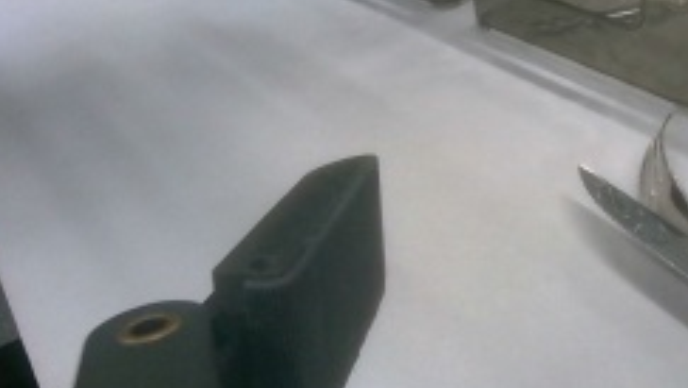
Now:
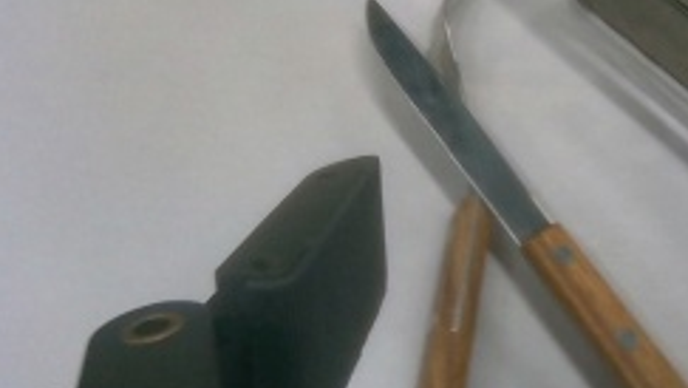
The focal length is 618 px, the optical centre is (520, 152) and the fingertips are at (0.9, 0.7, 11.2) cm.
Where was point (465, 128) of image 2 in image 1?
out of view
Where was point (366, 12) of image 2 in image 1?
[583, 178]
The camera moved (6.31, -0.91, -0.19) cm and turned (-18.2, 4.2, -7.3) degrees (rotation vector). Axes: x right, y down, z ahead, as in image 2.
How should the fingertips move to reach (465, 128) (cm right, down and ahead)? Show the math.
Match in image 1: out of view, so can't triangulate
Depth by eye ≈ 19.3 cm
Right of the camera = (x - centre x) × depth / focal length = (465 - 520) × 19.3 / 618 = -1.7 cm
Down from the camera = (y - centre y) × depth / focal length = (128 - 152) × 19.3 / 618 = -0.7 cm
From the fingertips = (right, down, depth) - fingertips = (-1.7, -0.7, 19.3) - (0.9, 0.7, 11.2) = (-2.6, -1.4, 8.1) cm
Between the fingers? no
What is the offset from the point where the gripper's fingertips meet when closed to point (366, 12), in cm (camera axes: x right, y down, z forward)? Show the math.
Match in image 1: (583, 178)
Lens distortion: small
Without the rotation = (583, 178) rotated by (18.2, -4.2, 7.3) degrees = (548, -17)
Shift in x = 548 - 366 = 182 px
Pixels from centre = 548 - 520 = 28 px
Depth = (focal length × move right - pixels from centre × move ahead) / shift = (618 × 6.31 - 28 × (-0.19)) / 182 = (3899.58 - (-5.32)) / 182 = 3904.9 / 182 = 21.5 cm
Right of the camera = (x - centre x) × depth / focal length = (366 - 520) × 21.5 / 618 = -5.4 cm
Down from the camera = (y - centre y) × depth / focal length = (12 - 152) × 21.5 / 618 = -4.9 cm
From the fingertips = (right, down, depth) - fingertips = (-5.4, -4.9, 21.5) - (0.9, 0.7, 11.2) = (-6.3, -5.6, 10.3) cm
Between the fingers? no
